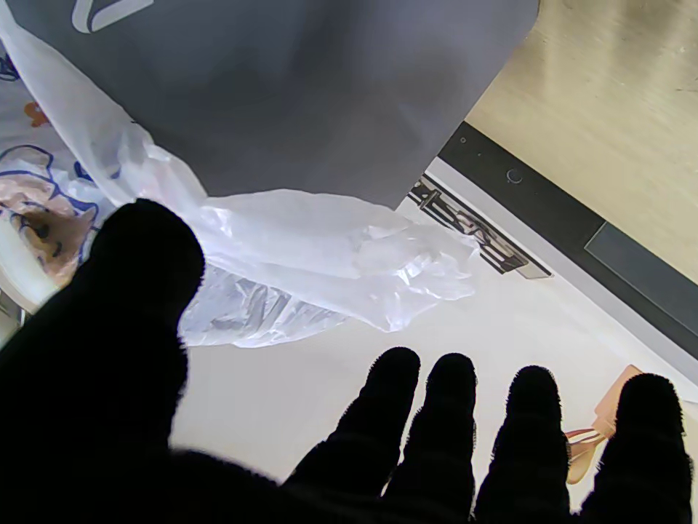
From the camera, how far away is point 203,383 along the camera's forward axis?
58.4cm

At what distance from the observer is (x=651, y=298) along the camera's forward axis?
0.504 m

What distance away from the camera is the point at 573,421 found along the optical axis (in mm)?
499

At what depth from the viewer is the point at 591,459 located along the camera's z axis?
48.8cm

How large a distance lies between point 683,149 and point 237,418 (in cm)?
57.3

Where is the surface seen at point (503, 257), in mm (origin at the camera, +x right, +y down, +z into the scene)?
(225, -6, 561)

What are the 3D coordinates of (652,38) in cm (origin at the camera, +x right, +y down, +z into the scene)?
(16.1, -11.8, 19.7)

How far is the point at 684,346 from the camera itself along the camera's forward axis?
0.488 metres

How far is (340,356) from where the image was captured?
565 millimetres

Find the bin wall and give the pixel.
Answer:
(287, 95)

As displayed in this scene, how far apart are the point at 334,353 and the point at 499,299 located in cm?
24.8

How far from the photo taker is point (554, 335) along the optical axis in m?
0.527

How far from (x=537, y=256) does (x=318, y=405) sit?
37.1 centimetres

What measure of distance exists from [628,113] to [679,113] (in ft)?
0.117

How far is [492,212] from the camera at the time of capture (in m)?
0.570

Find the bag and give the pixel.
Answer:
(317, 255)
